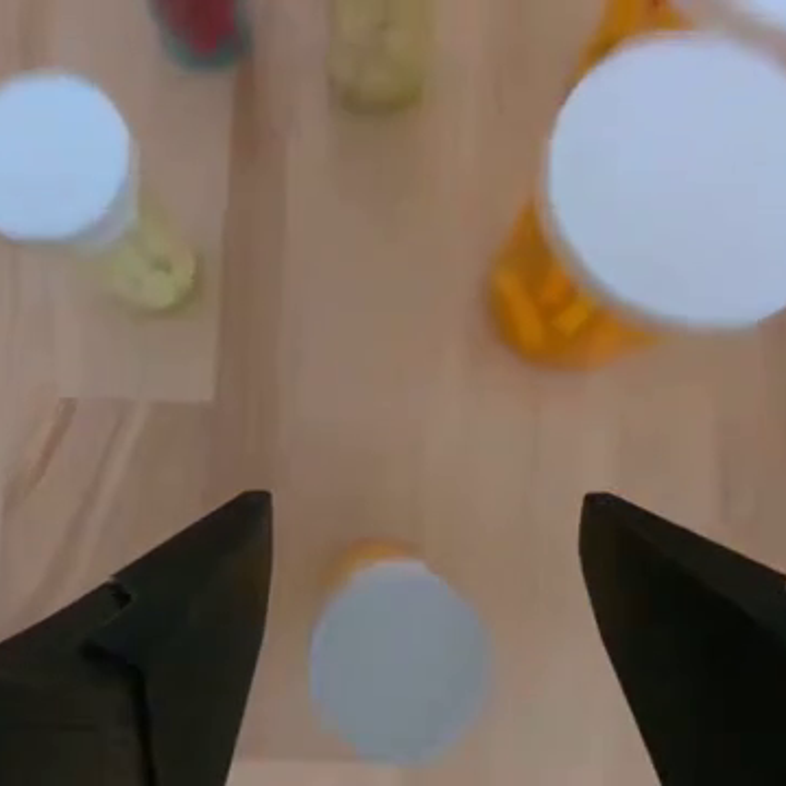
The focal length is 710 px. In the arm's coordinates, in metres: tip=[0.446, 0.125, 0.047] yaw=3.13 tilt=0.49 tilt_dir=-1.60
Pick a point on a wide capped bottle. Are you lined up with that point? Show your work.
Wide capped bottle: pixel (697, 177)
Where the gripper would land: (411, 509)
Offset right in the image ≈ 0.038 m
Offset up in the image ≈ 0.050 m
Image right, in the arm's axes = (cos(yaw), sin(yaw)) = (cos(3.13), sin(3.13)) = (-1.000, 0.012)
Image up, in the arm's axes = (-sin(yaw), cos(yaw)) = (-0.012, -1.000)
Move = offset right * image right + offset up * image up = 0.038 * (-1.000, 0.012) + 0.050 * (-0.012, -1.000) = (-0.039, -0.050) m
Target = tip + move = (0.446, 0.125) + (-0.039, -0.050) = (0.407, 0.075) m
Length of the move = sqrt((-0.039)^2 + (-0.050)^2) = 0.063 m
Lined up (within 0.02 m)? 0.063 >= 0.02, so no
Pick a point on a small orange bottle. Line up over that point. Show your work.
Small orange bottle: pixel (400, 660)
Where the gripper would land: (411, 509)
Offset right in the image ≈ -0.006 m
Offset up in the image ≈ -0.020 m
Image right, in the arm's axes = (cos(yaw), sin(yaw)) = (cos(3.13), sin(3.13)) = (-1.000, 0.012)
Image up, in the arm's axes = (-sin(yaw), cos(yaw)) = (-0.012, -1.000)
Move = offset right * image right + offset up * image up = -0.006 * (-1.000, 0.012) + (-0.020) * (-0.012, -1.000) = (0.006, 0.020) m
Target = tip + move = (0.446, 0.125) + (0.006, 0.020) = (0.452, 0.145) m
Length of the move = sqrt(0.006^2 + 0.020^2) = 0.021 m
Lined up to begin with (within 0.02 m)? 0.021 >= 0.02, so no
